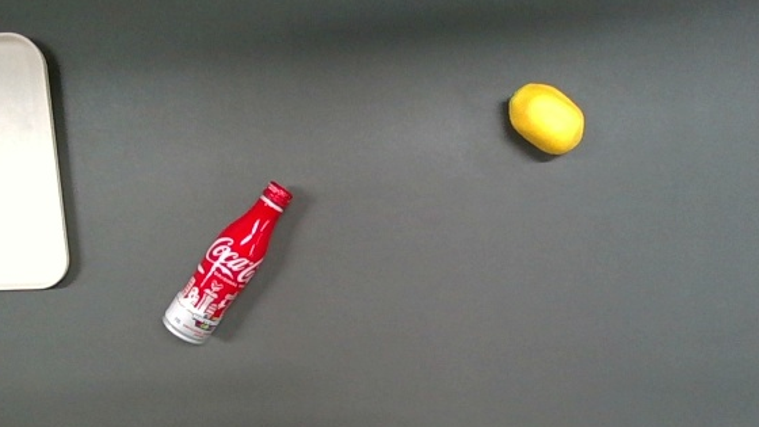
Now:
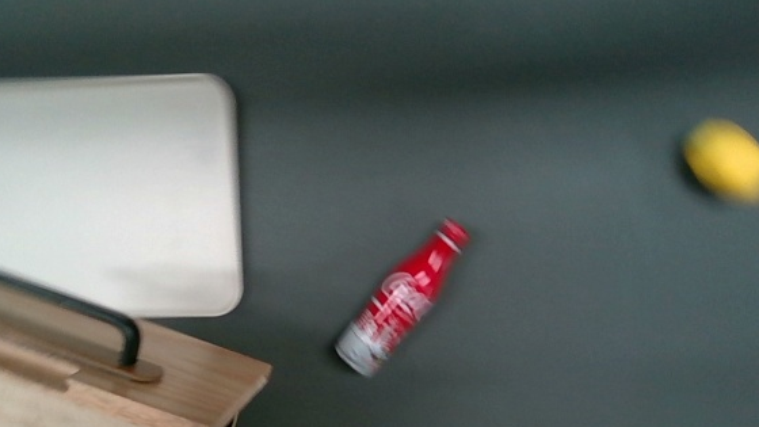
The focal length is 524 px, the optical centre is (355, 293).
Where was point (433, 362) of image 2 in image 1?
[270, 331]
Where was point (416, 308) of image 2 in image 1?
[239, 272]
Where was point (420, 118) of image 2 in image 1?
[241, 78]
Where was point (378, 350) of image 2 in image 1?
[202, 316]
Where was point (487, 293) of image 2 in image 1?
[320, 258]
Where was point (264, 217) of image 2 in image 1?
[87, 184]
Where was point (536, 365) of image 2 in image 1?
[375, 331]
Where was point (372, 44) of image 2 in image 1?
[187, 2]
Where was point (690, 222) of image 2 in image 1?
[518, 181]
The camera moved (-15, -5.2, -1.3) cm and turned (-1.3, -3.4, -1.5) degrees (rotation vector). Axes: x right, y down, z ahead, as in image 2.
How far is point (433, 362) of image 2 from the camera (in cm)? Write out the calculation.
Match in image 1: (270, 331)
Lens distortion: small
With the camera's turn undone = (270, 331) rotated by (1.3, 3.4, 1.5) degrees = (301, 317)
Disparity in x = 301 - 433 = -132 px
Pixels from centre = 301 - 355 = -54 px
Depth = (focal length · move right - pixels from centre · move ahead) / disparity = (524 · (-15) - (-54) · (-1.3)) / (-132) = (-7860 - 70.2) / (-132) = -7930.2 / (-132) = 60.1 cm
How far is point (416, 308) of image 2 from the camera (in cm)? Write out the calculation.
Match in image 1: (239, 272)
Lens distortion: small
With the camera's turn undone = (239, 272) rotated by (1.3, 3.4, 1.5) degrees = (272, 258)
Disparity in x = 272 - 416 = -144 px
Pixels from centre = 272 - 355 = -83 px
Depth = (focal length · move right - pixels from centre · move ahead) / disparity = (524 · (-15) - (-83) · (-1.3)) / (-144) = (-7860 - 107.9) / (-144) = -7967.9 / (-144) = 55.3 cm
